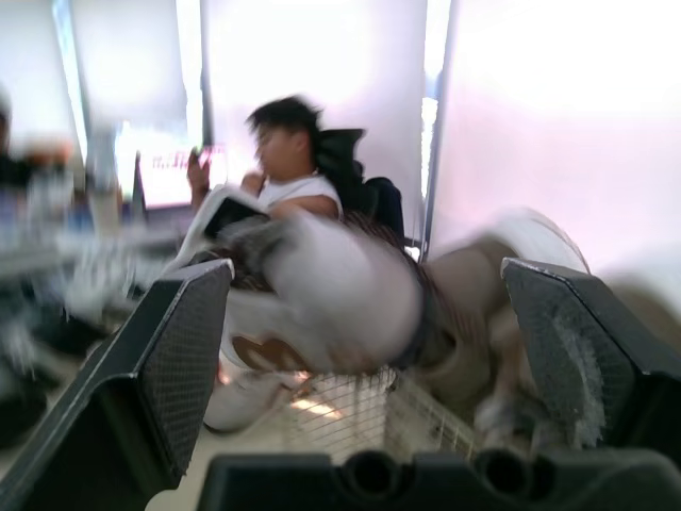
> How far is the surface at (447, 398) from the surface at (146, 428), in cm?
About 23.9 centimeters
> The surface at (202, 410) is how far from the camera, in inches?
About 3.2 inches
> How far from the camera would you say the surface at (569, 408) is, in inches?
About 2.9 inches
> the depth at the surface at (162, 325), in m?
About 0.068 meters
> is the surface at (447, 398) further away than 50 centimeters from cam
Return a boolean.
False
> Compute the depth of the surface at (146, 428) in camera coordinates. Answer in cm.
About 6.3 centimeters
